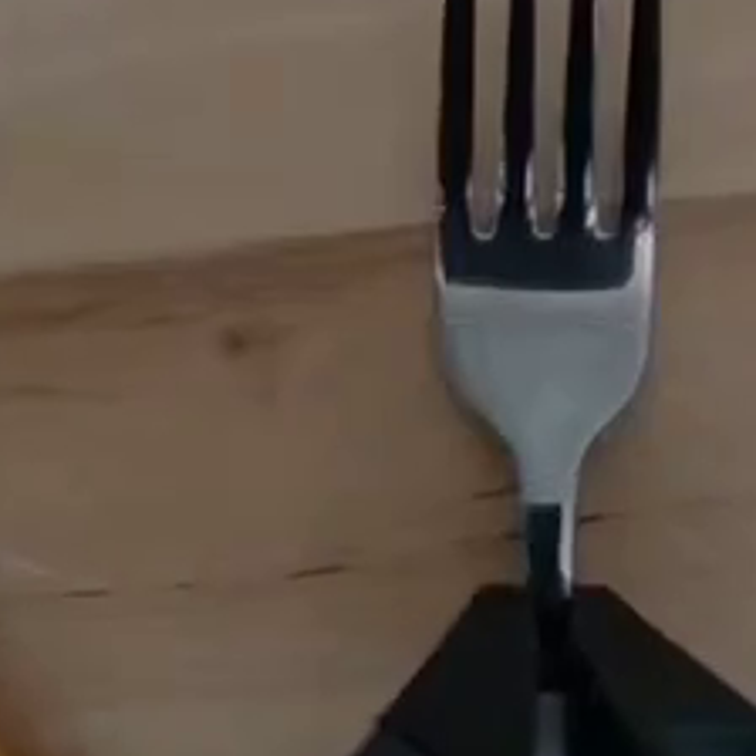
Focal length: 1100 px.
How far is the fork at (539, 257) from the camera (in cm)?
10.2
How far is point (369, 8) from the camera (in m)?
0.100
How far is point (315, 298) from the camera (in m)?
0.102
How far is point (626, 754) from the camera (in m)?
0.075
